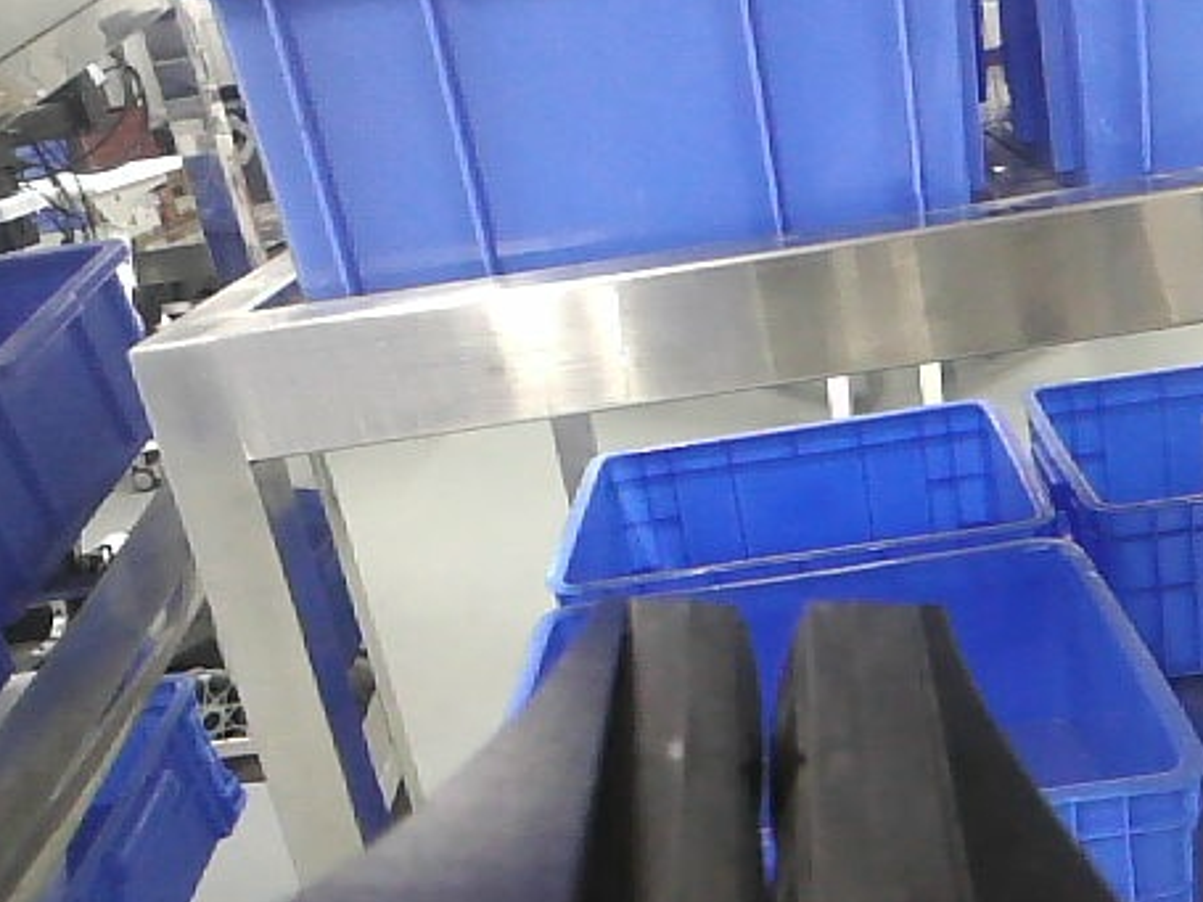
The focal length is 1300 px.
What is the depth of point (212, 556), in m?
0.590
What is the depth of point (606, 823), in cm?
8.5
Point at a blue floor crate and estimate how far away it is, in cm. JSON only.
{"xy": [881, 485], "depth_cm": 134.5}
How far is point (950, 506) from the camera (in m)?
1.356
